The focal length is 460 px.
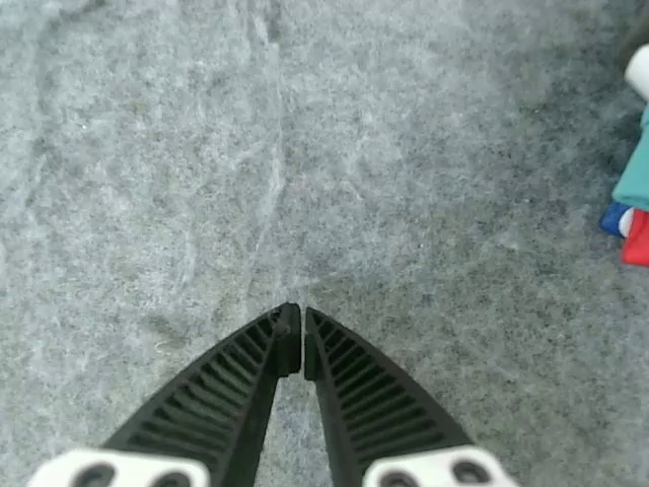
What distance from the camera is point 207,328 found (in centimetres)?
13.9

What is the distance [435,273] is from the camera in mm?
137

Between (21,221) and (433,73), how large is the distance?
0.137 metres

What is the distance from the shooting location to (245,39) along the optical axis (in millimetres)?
146

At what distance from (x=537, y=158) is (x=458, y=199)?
0.088 feet

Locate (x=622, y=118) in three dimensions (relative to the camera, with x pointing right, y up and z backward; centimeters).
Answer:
(8.7, 3.8, -13.9)

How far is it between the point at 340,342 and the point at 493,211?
6.3 cm

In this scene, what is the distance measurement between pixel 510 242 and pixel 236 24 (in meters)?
0.109

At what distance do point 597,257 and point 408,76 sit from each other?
79mm

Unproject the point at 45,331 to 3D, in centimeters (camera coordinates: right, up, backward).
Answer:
(-8.9, -2.7, -14.1)

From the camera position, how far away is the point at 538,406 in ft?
0.437

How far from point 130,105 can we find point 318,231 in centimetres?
7.2

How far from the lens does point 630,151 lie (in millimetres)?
138

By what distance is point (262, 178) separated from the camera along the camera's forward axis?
5.59 inches

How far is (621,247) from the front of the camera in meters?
0.136

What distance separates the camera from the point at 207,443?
83mm

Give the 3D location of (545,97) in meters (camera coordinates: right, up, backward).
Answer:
(0.064, 0.045, -0.140)

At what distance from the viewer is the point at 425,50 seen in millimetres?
143
